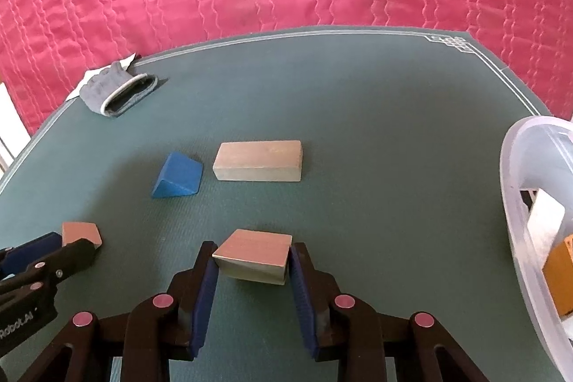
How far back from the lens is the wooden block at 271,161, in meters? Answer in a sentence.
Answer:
The wooden block at 271,161 has a depth from the camera of 0.18 m.
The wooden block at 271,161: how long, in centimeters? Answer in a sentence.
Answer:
The actual length of the wooden block at 271,161 is close to 6 cm.
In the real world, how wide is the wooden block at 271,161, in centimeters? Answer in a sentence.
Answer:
Side to side, the width of the wooden block at 271,161 is about 3 cm.
